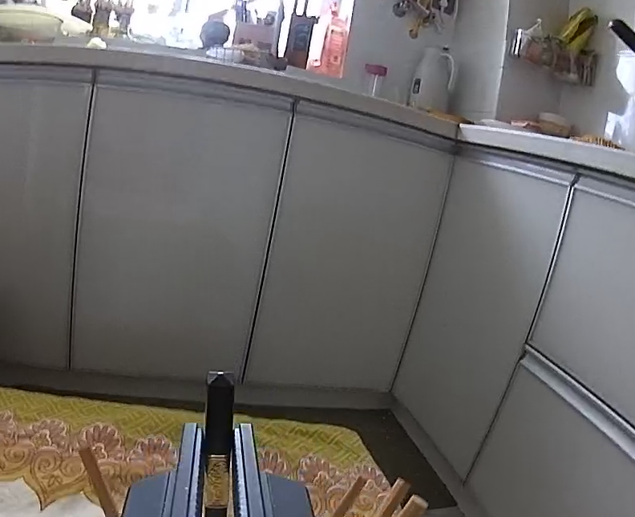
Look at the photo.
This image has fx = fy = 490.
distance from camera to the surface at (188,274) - 1012 millimetres
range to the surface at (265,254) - 1057 millimetres
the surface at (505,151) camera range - 968 millimetres
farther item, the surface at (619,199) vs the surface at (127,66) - The surface at (127,66)
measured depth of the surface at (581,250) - 760 millimetres
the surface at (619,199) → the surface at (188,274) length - 837 millimetres
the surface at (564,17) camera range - 1391 millimetres
